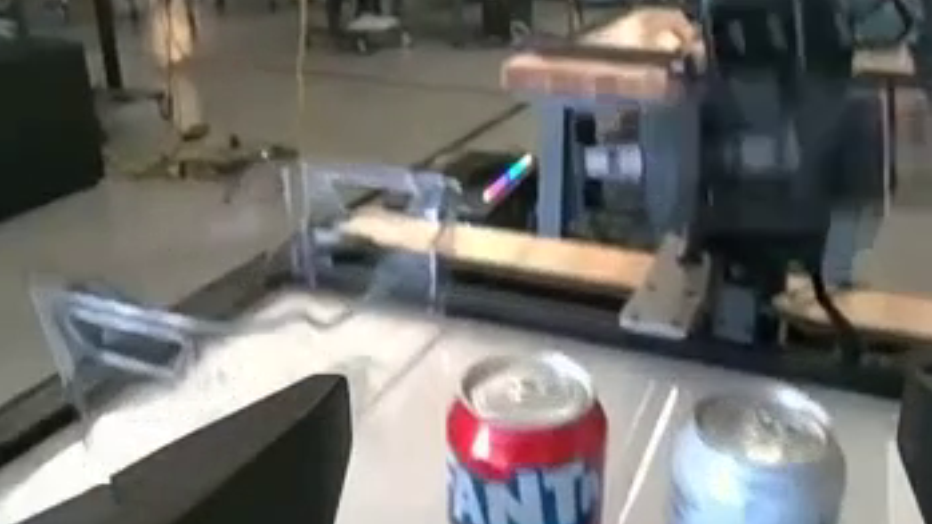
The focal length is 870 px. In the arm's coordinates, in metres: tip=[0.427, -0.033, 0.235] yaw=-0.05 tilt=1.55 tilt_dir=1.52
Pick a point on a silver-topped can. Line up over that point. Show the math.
Silver-topped can: at (757, 458)
Spot straight below the gripper: below the image
Offset right in the image: about 0.064 m
Offset up in the image: about 0.170 m
Image right, in the arm's axes = (cos(yaw), sin(yaw)) = (cos(-0.05), sin(-0.05)) = (0.999, -0.050)
Image up, in the arm's axes = (-sin(yaw), cos(yaw)) = (0.050, 0.999)
Move = offset right * image right + offset up * image up = 0.064 * (0.999, -0.050) + 0.170 * (0.050, 0.999) = (0.072, 0.167) m
New position = tip + move = (0.427, -0.033) + (0.072, 0.167) = (0.499, 0.134) m
Distance to move = sqrt(0.072^2 + 0.167^2) = 0.182 m
Lined up before moving (within 0.02 m)? 0.182 >= 0.02, so no
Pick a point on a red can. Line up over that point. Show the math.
Red can: at (527, 421)
Spot straight below the gripper: below the image
Offset right in the image: about -0.020 m
Offset up in the image: about 0.192 m
Image right, in the arm's axes = (cos(yaw), sin(yaw)) = (cos(-0.05), sin(-0.05)) = (0.999, -0.050)
Image up, in the arm's axes = (-sin(yaw), cos(yaw)) = (0.050, 0.999)
Move = offset right * image right + offset up * image up = -0.020 * (0.999, -0.050) + 0.192 * (0.050, 0.999) = (-0.010, 0.193) m
New position = tip + move = (0.427, -0.033) + (-0.010, 0.193) = (0.417, 0.160) m
Distance to move = sqrt((-0.010)^2 + 0.193^2) = 0.193 m
Lined up before moving (within 0.02 m)? 0.193 >= 0.02, so no
